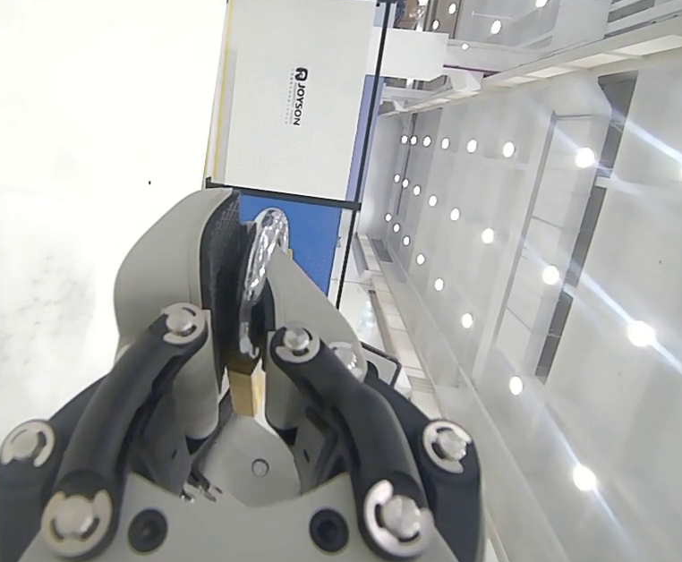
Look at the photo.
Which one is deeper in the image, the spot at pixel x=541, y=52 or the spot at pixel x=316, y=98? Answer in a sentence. Of the spot at pixel x=316, y=98 and the spot at pixel x=541, y=52, the camera is farther from the spot at pixel x=541, y=52.
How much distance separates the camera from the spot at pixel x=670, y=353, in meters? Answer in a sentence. In this image, the depth of the spot at pixel x=670, y=353 is roughly 7.73 metres.
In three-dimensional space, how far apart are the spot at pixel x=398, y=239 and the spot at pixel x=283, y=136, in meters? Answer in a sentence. The distance from the spot at pixel x=398, y=239 to the spot at pixel x=283, y=136 is 10.65 metres.
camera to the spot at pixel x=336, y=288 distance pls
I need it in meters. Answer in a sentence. Looking through the camera, the spot at pixel x=336, y=288 is about 3.55 metres away.
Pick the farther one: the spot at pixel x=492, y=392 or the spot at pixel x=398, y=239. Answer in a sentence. Of the spot at pixel x=492, y=392 and the spot at pixel x=398, y=239, the one sitting further away is the spot at pixel x=398, y=239.
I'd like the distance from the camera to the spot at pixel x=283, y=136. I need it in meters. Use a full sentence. The distance from the camera to the spot at pixel x=283, y=136 comes out to 3.06 metres.
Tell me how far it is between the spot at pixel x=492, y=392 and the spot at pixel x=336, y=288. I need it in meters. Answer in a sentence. The distance of the spot at pixel x=492, y=392 from the spot at pixel x=336, y=288 is about 8.51 metres.
